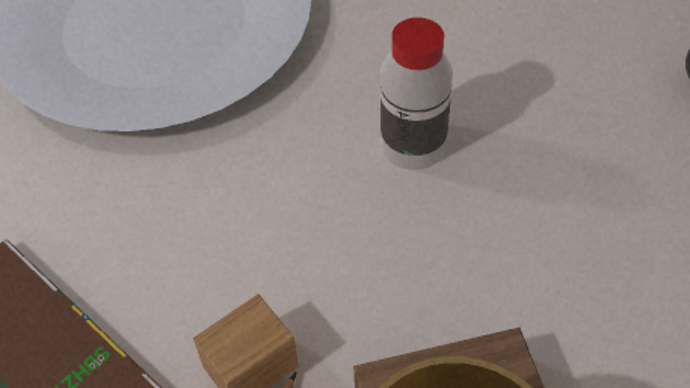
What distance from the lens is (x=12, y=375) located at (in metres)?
0.509

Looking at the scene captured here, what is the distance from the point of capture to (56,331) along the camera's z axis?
1.717 feet

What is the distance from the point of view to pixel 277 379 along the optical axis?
51.1 cm

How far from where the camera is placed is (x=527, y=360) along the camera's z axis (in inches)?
19.10

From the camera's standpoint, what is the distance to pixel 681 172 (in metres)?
0.587

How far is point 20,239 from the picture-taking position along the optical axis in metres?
0.573

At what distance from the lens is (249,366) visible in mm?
480
